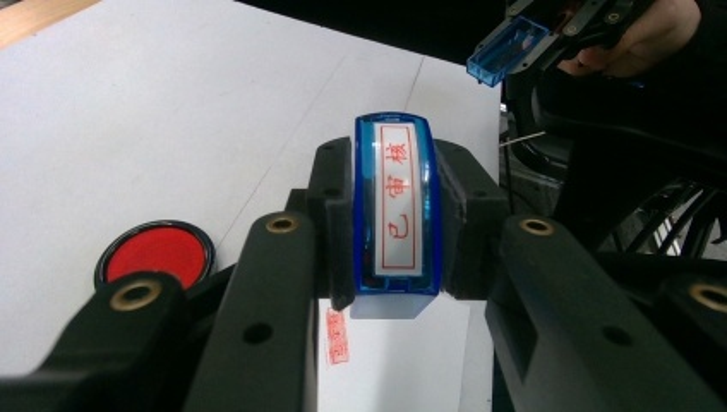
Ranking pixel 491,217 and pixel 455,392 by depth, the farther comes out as pixel 455,392.
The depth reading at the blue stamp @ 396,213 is 97 millimetres.
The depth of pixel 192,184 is 293 millimetres.
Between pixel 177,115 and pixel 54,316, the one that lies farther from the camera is pixel 177,115.
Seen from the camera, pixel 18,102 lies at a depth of 320 millimetres.
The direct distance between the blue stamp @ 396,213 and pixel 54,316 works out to 231 millimetres.
